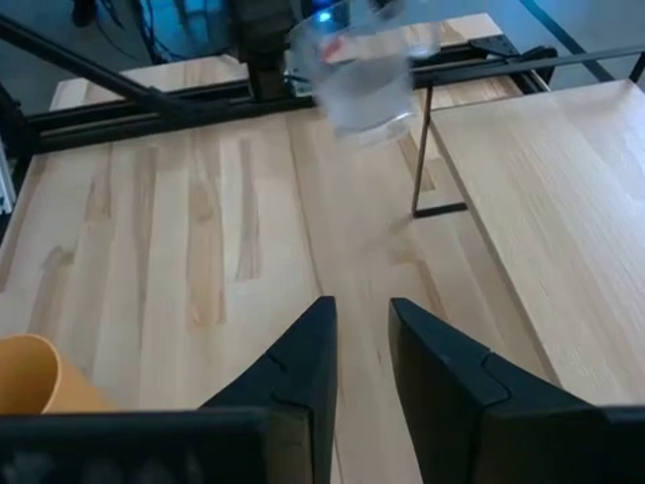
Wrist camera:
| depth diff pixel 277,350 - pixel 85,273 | -17.1 in |
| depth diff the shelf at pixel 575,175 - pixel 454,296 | -4.4 in |
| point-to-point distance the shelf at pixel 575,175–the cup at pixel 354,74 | 7.6 in |
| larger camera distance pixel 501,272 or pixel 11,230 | pixel 11,230 |
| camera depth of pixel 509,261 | 11.8 in |
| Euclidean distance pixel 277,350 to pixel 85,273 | 20.1 in |
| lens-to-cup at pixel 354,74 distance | 12.1 in |
